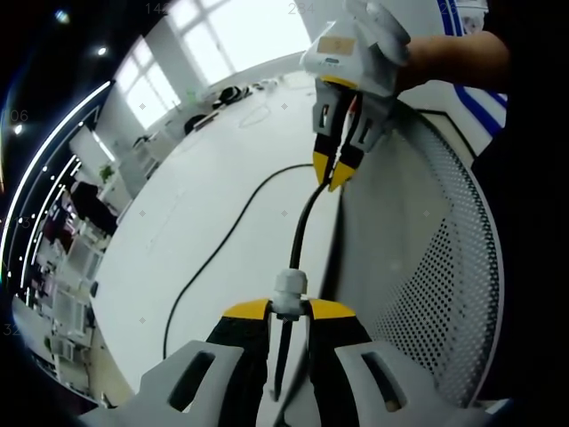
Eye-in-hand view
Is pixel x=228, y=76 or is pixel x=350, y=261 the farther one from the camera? Pixel x=228, y=76 is the more distant one.
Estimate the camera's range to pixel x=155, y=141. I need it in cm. About 245.4 cm.
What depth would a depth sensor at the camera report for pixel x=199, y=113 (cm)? Maybe 145.7 cm.
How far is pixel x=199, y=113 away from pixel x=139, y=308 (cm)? Just about 169.2 cm.
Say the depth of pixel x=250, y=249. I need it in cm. Maybe 38.5 cm.
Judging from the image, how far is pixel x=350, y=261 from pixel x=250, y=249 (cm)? Roughly 20.5 cm in a straight line.
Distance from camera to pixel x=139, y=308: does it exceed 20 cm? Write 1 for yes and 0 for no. 1
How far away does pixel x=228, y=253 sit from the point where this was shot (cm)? Close to 39.8 cm.
